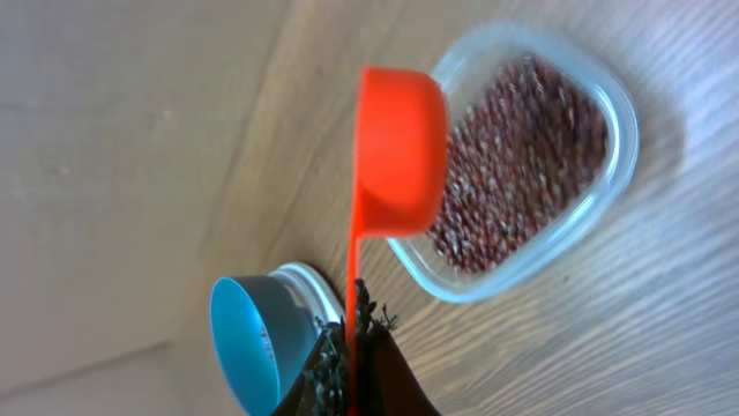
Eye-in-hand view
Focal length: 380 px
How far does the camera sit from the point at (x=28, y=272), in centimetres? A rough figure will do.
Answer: 59
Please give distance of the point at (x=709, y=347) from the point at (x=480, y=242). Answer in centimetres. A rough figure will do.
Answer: 13
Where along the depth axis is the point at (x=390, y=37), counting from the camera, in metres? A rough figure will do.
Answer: 0.33
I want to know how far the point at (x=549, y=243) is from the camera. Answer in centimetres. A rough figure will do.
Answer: 19
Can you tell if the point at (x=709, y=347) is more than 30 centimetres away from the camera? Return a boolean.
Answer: False
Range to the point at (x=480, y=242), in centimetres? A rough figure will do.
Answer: 24
